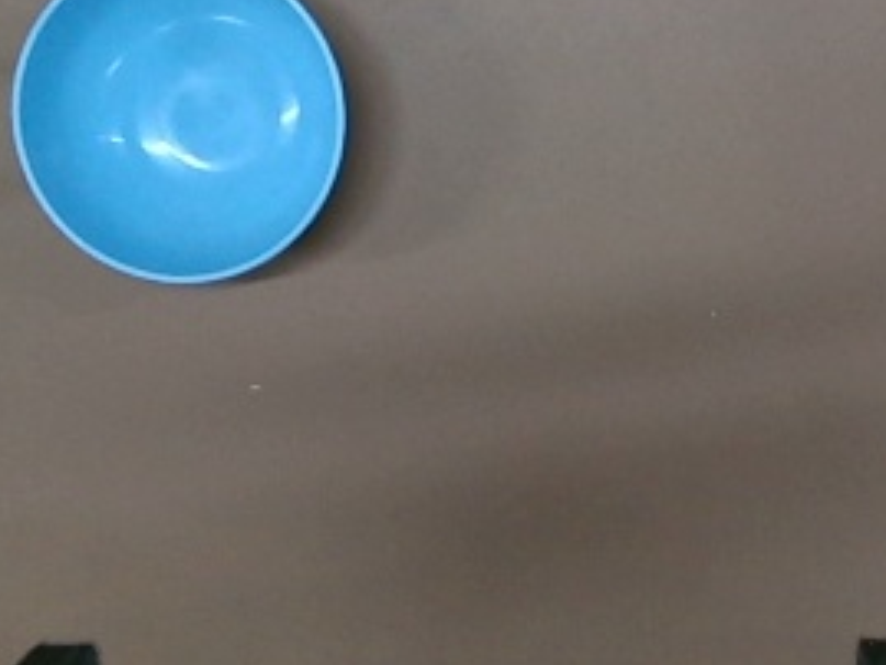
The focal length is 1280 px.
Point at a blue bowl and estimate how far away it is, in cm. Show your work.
Location: (176, 87)
Edges: (14, 115), (344, 115)
Apparent size = 344 - 14 = 330 px
Physical size ≈ 13.2 cm
Depth = focal length * physical size / apparent size = 1280 * 13.2 / 330 = 51.2 cm
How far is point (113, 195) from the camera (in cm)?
54.0
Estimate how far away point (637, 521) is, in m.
0.572
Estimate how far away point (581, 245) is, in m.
0.561
